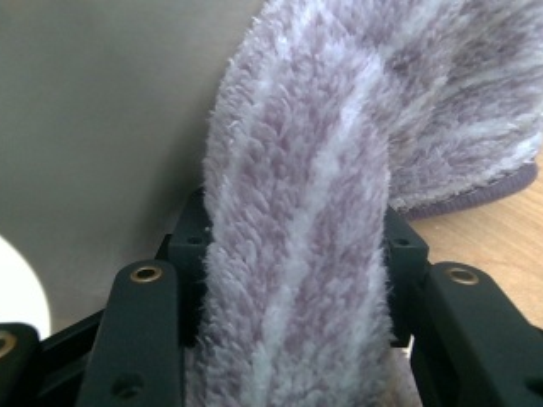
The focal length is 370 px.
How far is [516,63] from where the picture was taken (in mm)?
91

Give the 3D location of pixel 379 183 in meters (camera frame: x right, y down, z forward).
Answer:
(0.021, -0.004, 0.073)

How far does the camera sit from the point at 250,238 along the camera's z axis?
0.224 feet

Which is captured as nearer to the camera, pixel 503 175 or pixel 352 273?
pixel 352 273

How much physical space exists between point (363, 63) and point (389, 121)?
0.045 ft

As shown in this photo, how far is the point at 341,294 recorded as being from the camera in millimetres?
67

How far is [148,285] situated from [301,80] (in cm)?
4.8

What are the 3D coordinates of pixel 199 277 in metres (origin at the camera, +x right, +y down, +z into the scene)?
(-0.015, 0.015, 0.075)

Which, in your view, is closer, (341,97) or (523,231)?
(341,97)

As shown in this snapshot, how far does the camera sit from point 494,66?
9.1 centimetres

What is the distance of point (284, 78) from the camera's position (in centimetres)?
7.1

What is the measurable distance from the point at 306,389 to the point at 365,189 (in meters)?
0.04

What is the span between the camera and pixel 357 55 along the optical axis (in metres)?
0.07

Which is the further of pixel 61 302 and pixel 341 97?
pixel 61 302

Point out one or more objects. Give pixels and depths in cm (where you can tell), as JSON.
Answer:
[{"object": "cloth", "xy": [301, 238], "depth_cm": 6.7}, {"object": "grey plate", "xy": [46, 111]}]

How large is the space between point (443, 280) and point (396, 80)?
41 mm

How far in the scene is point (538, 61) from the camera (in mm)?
91

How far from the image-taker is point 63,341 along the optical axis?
6.2 cm
